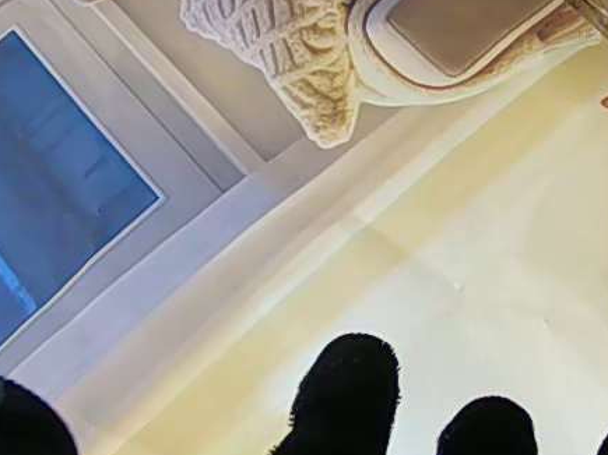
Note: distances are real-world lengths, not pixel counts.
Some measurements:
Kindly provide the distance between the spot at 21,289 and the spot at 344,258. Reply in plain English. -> The distance of the spot at 21,289 from the spot at 344,258 is about 25.1 cm.
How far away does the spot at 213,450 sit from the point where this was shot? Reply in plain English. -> From where the picture was taken, the spot at 213,450 is about 51.2 cm away.
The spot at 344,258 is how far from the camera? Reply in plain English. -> From the viewpoint of this photo, the spot at 344,258 is 53.0 cm away.
